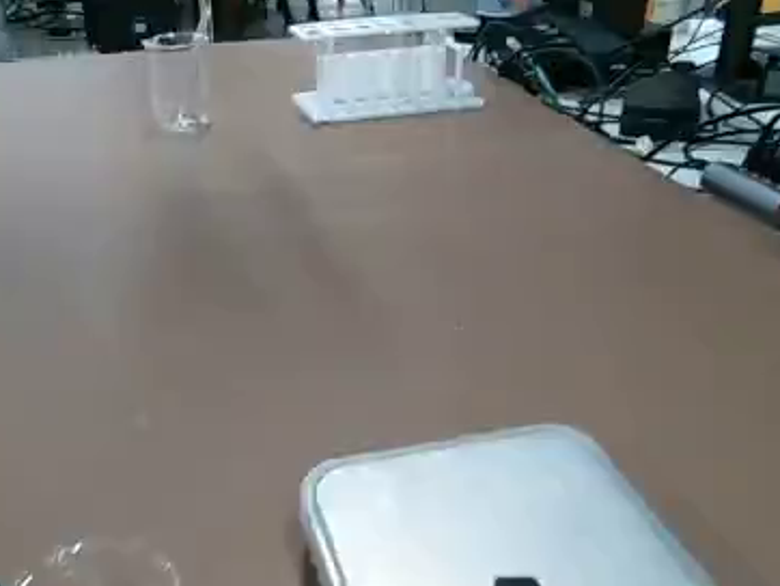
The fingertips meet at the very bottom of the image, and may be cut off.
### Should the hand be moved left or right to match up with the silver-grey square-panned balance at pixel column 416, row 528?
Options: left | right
right

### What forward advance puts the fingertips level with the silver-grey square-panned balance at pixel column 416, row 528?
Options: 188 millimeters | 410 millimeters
188 millimeters

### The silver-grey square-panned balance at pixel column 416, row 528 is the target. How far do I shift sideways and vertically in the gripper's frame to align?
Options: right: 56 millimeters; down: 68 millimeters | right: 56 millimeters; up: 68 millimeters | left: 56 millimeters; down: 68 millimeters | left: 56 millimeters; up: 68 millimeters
right: 56 millimeters; down: 68 millimeters

